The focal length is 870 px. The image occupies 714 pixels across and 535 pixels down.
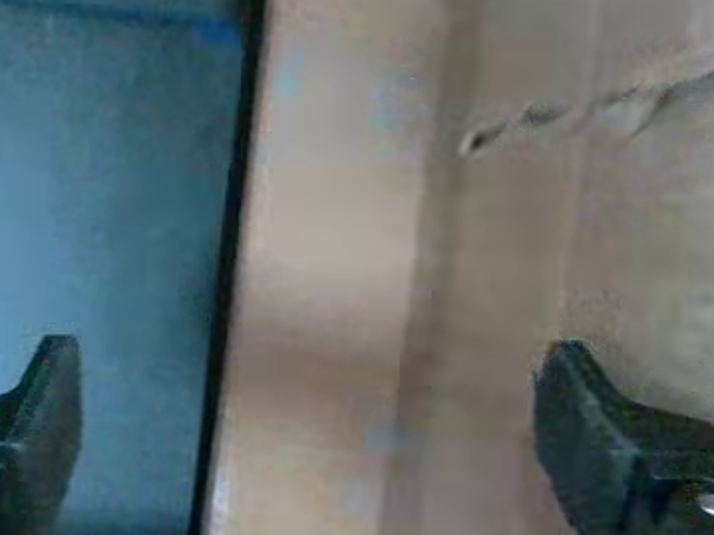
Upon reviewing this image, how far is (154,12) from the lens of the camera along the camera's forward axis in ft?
0.87

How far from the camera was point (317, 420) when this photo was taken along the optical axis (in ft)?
0.91

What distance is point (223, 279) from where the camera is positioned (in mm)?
282

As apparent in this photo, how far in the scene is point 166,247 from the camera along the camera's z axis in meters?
0.28

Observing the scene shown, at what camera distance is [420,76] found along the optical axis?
276 millimetres

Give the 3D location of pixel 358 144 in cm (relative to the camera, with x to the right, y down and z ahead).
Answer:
(0.0, -3.8, 27.4)

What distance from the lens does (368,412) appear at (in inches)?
10.97

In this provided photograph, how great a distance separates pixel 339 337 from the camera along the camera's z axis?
0.28m

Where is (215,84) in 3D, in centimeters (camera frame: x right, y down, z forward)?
(-4.6, -5.8, 27.7)

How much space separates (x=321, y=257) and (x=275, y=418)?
5.3cm

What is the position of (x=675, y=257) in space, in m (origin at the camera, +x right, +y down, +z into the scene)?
(0.055, -0.001, 0.159)

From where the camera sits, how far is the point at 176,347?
28.0cm

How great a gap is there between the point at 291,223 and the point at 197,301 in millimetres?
41

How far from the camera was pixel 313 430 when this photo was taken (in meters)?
0.28
